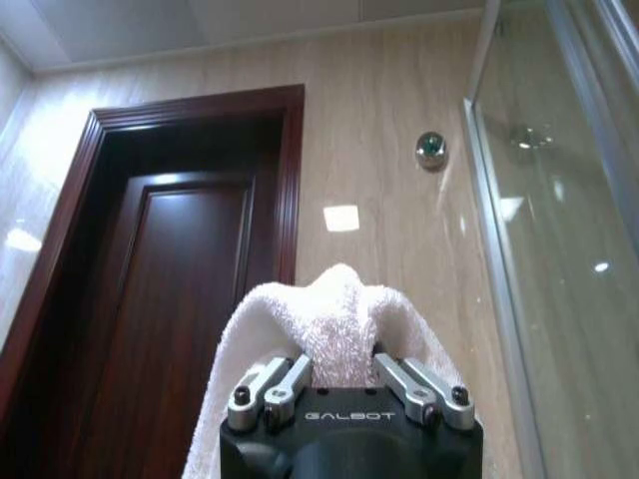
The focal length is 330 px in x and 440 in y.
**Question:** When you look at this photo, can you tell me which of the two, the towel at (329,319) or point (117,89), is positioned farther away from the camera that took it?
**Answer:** Point (117,89).

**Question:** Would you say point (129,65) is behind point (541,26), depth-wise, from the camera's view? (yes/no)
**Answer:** Yes.

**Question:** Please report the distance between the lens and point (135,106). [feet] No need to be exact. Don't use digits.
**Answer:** Four feet.

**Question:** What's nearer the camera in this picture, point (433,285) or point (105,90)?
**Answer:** Point (433,285).

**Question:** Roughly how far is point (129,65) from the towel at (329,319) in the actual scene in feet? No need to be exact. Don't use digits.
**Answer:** Five feet.

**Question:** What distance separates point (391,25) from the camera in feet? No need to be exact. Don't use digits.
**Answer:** Four feet.

